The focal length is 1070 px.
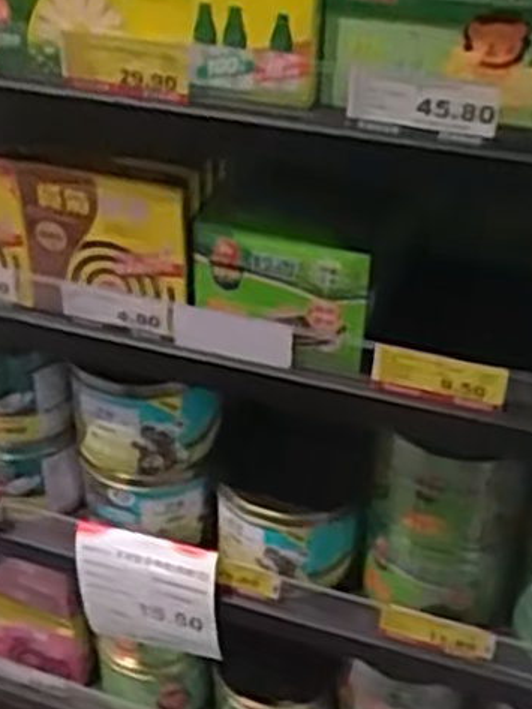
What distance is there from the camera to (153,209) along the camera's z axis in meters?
0.795

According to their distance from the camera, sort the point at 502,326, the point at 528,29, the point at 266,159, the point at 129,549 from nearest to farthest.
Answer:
the point at 528,29 < the point at 266,159 < the point at 502,326 < the point at 129,549

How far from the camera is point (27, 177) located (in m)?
0.824

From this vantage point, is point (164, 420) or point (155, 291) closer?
point (155, 291)

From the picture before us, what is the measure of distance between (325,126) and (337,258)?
0.349 feet

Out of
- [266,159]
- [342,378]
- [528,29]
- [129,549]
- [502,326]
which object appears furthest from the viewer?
[129,549]

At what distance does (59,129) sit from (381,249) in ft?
0.875

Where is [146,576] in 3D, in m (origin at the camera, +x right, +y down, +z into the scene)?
(-0.116, 0.216, 1.024)

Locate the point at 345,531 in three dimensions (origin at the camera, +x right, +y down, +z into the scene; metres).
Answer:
(0.070, 0.158, 0.950)

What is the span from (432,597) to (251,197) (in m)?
0.405

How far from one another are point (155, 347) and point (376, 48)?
29.6cm

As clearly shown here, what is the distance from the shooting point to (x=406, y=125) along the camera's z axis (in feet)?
2.252

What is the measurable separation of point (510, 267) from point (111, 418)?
371mm

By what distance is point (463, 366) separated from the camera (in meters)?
0.773

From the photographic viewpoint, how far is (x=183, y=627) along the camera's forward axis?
1048 mm

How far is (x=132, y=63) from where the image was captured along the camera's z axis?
28.57 inches

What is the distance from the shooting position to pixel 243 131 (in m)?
0.723

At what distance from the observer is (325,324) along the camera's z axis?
80.6 cm

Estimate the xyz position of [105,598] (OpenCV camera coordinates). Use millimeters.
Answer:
(-162, 247, 1062)

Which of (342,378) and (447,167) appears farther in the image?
(342,378)

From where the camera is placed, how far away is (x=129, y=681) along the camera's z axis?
3.954 ft

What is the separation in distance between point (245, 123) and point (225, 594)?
489 mm

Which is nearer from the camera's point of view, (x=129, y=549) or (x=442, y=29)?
(x=442, y=29)
